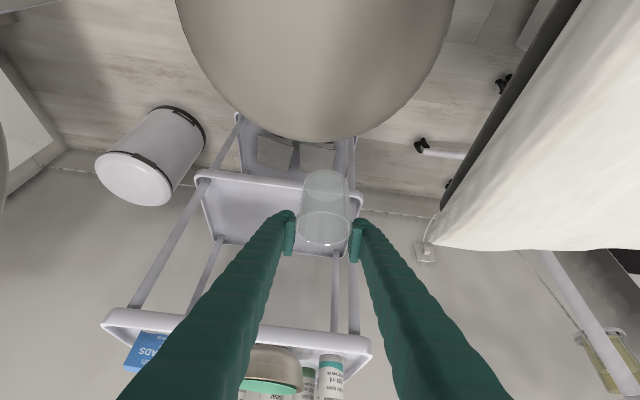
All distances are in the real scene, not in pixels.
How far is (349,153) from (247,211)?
37.8cm

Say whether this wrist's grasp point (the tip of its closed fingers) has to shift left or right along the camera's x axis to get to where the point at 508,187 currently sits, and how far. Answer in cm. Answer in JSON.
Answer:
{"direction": "right", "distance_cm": 15.4}

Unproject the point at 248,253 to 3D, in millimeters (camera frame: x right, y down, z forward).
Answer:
(-45, 33, 160)

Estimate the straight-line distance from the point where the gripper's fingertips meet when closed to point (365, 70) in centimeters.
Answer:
25.7

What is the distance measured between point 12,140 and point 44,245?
43.6 cm

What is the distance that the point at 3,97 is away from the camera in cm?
65.7

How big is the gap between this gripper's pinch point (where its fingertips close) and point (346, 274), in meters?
0.738

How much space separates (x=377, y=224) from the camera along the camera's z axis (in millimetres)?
1183

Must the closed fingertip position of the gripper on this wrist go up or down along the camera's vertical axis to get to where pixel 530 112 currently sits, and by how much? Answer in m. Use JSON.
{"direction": "up", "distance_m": 0.104}

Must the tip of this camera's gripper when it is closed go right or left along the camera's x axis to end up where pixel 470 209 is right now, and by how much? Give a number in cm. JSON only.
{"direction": "right", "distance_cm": 14.2}

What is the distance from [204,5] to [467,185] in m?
0.399

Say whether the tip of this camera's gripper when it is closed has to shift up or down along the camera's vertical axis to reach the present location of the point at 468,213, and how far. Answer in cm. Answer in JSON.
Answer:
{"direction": "up", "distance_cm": 2.8}

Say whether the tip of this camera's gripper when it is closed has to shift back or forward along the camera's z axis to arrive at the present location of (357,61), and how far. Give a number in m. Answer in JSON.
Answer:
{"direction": "forward", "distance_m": 0.073}

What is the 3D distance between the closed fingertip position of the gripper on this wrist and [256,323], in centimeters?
18.4

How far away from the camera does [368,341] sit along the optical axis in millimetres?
441

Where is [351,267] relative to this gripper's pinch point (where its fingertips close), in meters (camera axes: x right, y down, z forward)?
(0.066, 0.105, 0.254)

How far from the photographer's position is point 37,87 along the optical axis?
105.7cm

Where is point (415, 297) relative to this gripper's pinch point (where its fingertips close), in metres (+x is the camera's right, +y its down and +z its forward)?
(0.043, 0.005, -0.178)

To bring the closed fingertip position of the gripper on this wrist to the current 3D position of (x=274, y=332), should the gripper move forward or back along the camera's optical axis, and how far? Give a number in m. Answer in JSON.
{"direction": "forward", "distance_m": 0.129}

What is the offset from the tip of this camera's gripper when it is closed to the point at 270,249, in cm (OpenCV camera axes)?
(-3.7, -0.7, -12.4)
